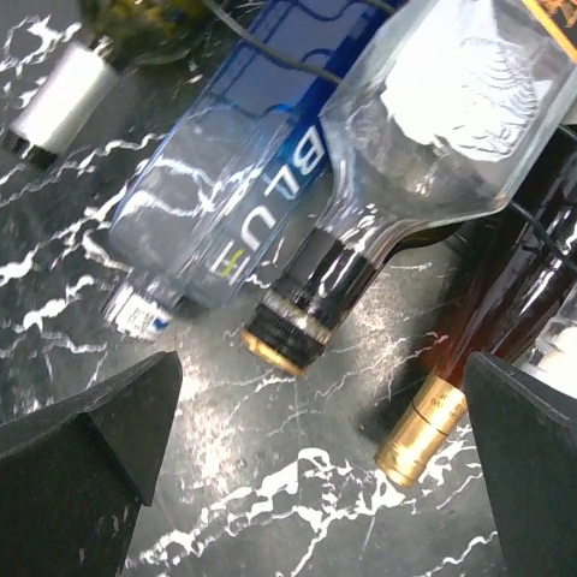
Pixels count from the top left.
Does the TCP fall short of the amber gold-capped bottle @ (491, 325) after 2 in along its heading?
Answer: Yep
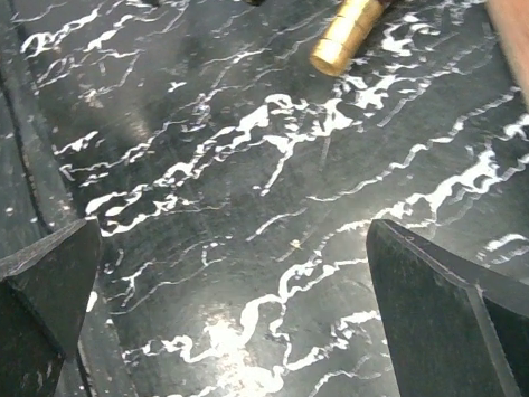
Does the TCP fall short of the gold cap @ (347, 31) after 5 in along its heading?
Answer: Yep
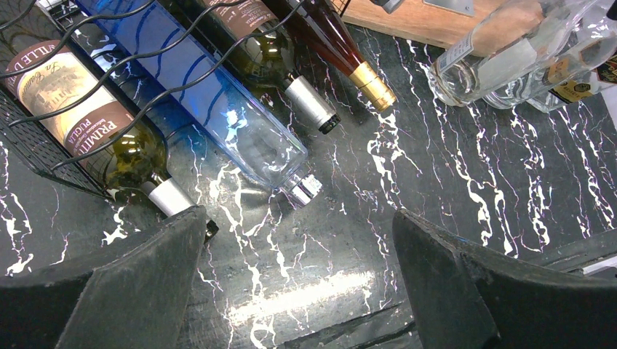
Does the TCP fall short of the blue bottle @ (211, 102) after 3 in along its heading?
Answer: Yep
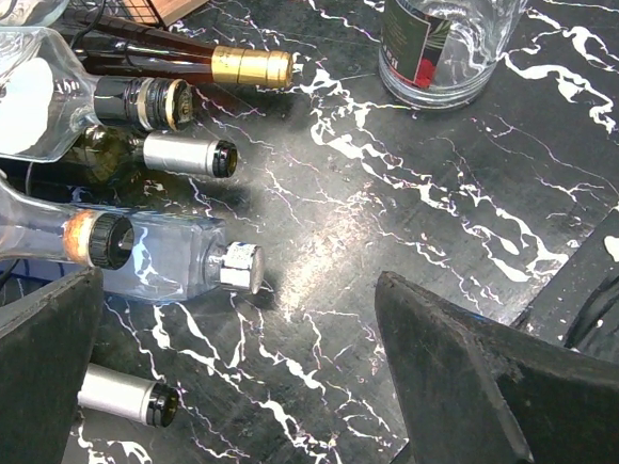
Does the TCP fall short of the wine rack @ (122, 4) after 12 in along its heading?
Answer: Yep
